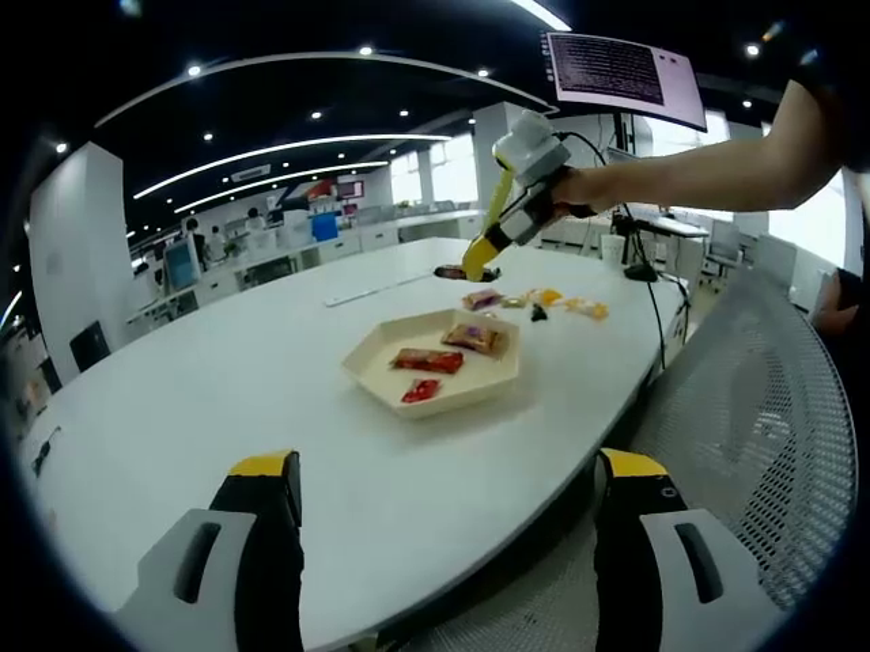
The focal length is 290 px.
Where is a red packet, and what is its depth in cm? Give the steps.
Location: (427, 361)
Edge pixels: (395, 358), (462, 363)
Span in pixels = sqrt((462 - 395)**2 + (363 - 358)**2) = 67 px
Physical span ~ 8.3 cm
Distance = focal length * physical span / span in pixels = 290 * 8.3 / 67 = 35.9 cm
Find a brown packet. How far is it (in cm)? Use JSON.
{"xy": [475, 337], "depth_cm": 36.8}
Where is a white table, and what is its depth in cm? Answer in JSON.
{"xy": [203, 393], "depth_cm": 32.3}
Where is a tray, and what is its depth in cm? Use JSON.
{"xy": [374, 366], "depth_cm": 35.5}
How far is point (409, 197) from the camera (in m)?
5.40
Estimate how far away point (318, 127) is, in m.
3.56
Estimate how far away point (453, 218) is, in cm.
316.6
